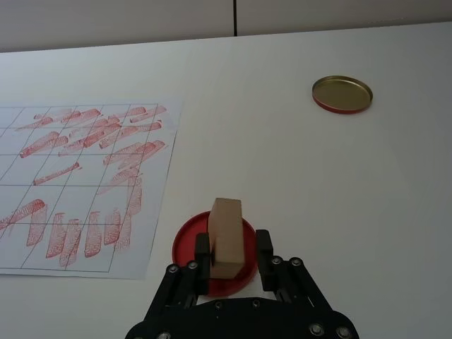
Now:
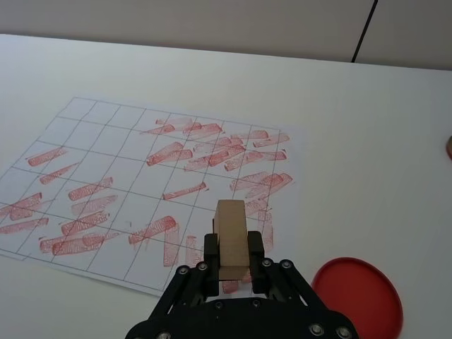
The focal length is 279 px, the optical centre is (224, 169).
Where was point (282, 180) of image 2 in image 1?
[154, 147]
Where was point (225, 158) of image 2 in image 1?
[100, 137]
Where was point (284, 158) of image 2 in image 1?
[159, 127]
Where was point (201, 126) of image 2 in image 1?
[80, 114]
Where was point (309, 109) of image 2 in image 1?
[188, 81]
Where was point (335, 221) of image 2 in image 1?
[204, 173]
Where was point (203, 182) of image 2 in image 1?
[76, 162]
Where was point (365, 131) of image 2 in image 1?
[239, 91]
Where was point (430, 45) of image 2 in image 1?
[296, 8]
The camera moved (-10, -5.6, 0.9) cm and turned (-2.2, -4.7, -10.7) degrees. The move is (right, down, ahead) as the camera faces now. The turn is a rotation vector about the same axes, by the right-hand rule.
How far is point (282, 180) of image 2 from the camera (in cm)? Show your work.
In image 1: (154, 147)
Lens distortion: small
With the camera's turn undone = (154, 147) rotated by (2.2, 4.7, 10.7) degrees = (184, 126)
Shift in x = 184 - 282 = -98 px
Pixels from centre = 184 - 224 = -40 px
Depth = (focal length * move right - pixels from centre * move ahead) / shift = (279 * (-10) - (-40) * 0.9) / (-98) = (-2790 - (-36)) / (-98) = -2754 / (-98) = 28.1 cm
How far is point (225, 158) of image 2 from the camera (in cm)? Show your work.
In image 1: (100, 137)
Lens distortion: small
With the camera's turn undone = (100, 137) rotated by (2.2, 4.7, 10.7) degrees = (134, 107)
Shift in x = 134 - 225 = -91 px
Pixels from centre = 134 - 224 = -90 px
Depth = (focal length * move right - pixels from centre * move ahead) / shift = (279 * (-10) - (-90) * 0.9) / (-91) = (-2790 - (-81)) / (-91) = -2709 / (-91) = 29.8 cm
